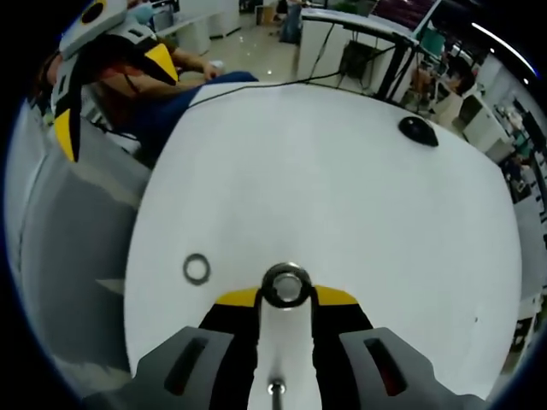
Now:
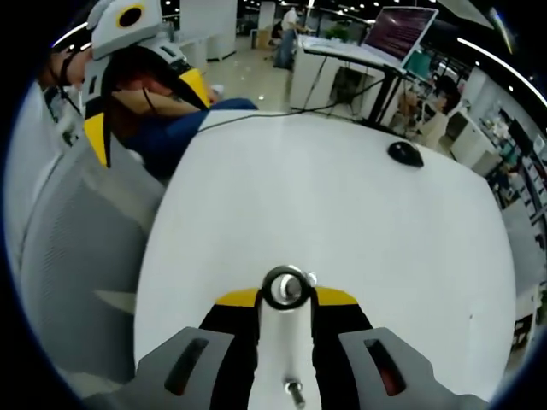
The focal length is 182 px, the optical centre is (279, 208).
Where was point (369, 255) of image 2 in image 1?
[374, 247]
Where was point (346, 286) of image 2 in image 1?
[347, 285]
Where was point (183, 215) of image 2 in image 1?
[169, 199]
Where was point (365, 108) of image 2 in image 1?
[375, 81]
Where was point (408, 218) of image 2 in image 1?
[421, 204]
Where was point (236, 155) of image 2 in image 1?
[227, 129]
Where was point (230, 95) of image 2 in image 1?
[231, 69]
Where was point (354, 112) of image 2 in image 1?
[364, 86]
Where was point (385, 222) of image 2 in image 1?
[395, 208]
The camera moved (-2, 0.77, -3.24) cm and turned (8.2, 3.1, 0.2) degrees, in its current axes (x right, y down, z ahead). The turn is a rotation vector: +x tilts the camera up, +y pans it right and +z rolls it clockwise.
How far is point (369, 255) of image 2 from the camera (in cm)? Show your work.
Match in image 1: (374, 247)
Lens distortion: too large to triangulate
Estimated depth ≈ 21.9 cm
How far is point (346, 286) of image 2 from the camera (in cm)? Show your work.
Match in image 1: (347, 285)
Lens distortion: too large to triangulate
Estimated depth ≈ 19.7 cm
